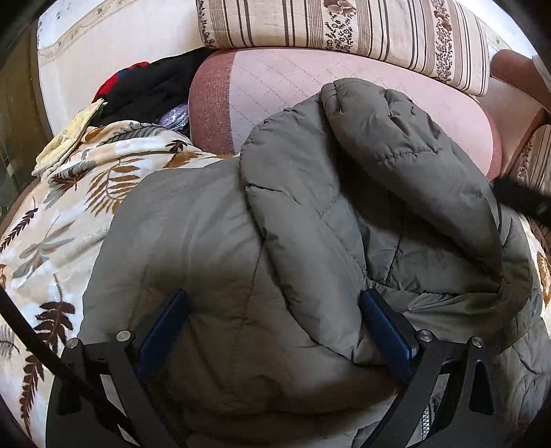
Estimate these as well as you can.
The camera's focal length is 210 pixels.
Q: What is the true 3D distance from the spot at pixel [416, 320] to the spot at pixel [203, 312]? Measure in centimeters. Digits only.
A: 11.1
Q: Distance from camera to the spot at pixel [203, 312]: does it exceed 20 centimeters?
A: no
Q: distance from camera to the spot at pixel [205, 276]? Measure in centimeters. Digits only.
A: 10.0
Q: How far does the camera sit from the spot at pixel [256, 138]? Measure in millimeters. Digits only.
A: 133
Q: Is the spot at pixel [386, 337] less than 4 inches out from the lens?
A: yes
